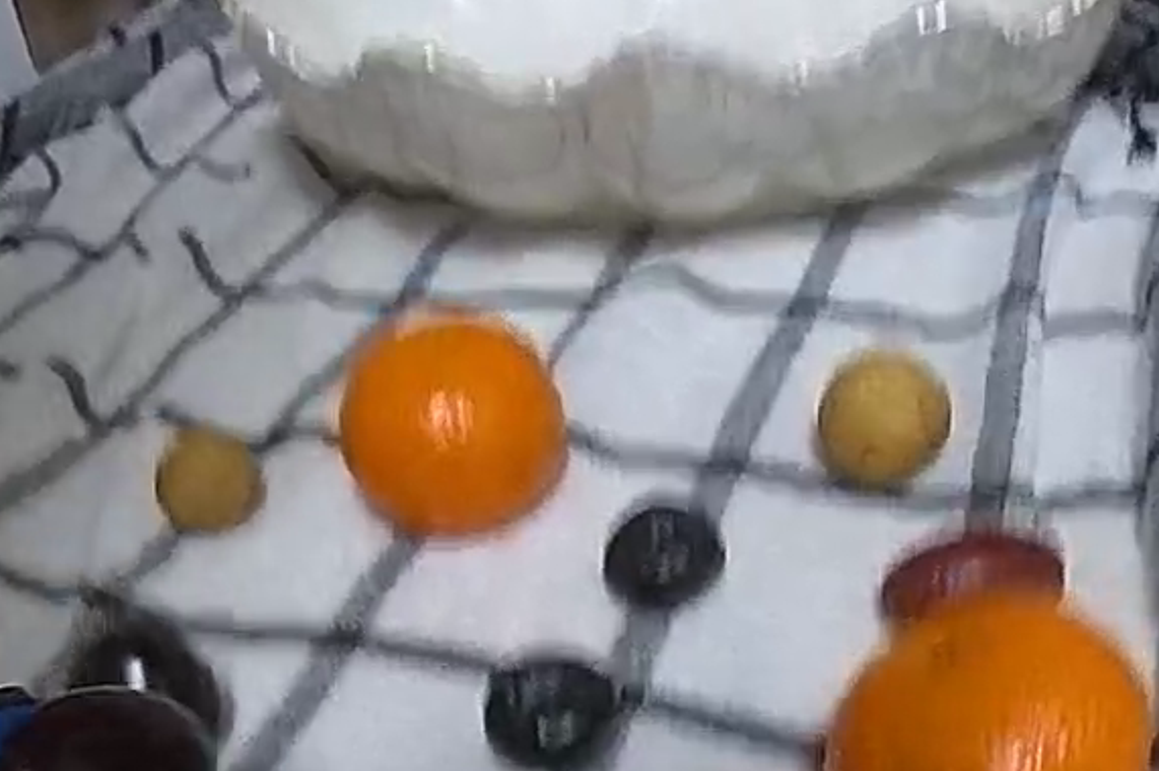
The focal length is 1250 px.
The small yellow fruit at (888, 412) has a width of 2.6cm.
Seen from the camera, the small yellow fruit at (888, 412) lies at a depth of 23.3cm.
